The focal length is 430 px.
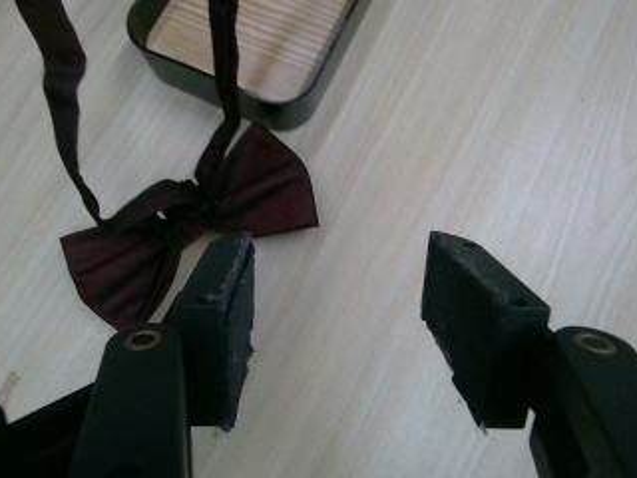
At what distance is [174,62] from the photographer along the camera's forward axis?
201mm

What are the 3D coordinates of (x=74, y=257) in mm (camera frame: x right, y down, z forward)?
(-114, 9, 198)

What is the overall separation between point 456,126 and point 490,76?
0.116 feet

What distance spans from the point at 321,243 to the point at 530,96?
0.137 m

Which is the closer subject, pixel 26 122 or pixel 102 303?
pixel 102 303

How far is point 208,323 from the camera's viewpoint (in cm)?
7.2

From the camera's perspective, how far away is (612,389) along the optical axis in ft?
0.192

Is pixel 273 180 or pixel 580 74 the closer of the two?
pixel 273 180

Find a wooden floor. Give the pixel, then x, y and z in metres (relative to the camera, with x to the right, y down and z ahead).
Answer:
(265, 34), at (-0.028, -0.107, 0.226)

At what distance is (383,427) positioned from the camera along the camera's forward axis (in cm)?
19.8

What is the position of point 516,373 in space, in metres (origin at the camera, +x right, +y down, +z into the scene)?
(0.034, 0.023, 0.074)

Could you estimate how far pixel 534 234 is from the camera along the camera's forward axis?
0.715 feet

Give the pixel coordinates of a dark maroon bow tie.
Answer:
(180, 232)

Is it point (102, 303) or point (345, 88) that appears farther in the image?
point (345, 88)

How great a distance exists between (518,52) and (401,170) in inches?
3.76

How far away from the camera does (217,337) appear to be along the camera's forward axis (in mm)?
73

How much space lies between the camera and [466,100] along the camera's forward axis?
231mm

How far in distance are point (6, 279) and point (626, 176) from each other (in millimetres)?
315

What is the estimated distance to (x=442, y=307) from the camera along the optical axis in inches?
3.69
